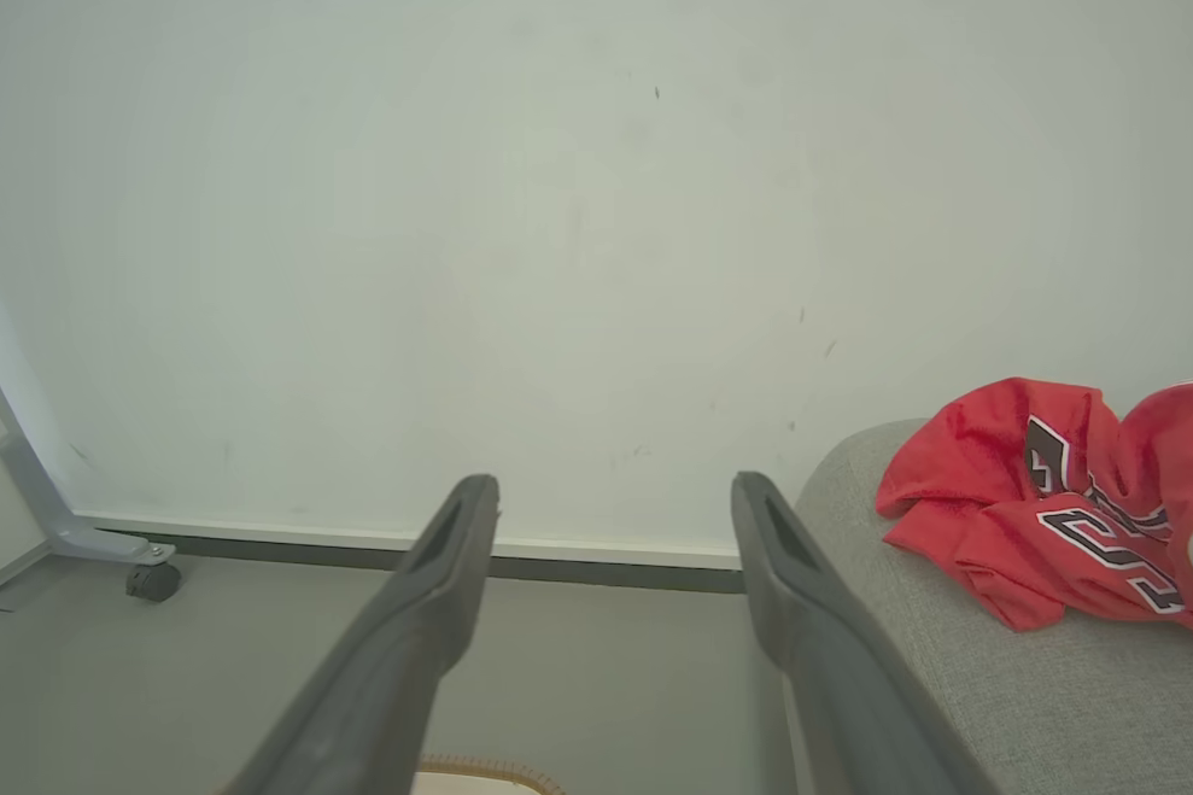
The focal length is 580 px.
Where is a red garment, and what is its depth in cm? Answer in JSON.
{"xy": [1179, 515], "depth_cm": 23.2}
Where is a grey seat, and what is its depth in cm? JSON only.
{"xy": [1173, 750], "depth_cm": 22.0}
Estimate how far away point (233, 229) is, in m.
0.649
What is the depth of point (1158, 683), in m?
0.244
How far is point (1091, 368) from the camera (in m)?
0.591
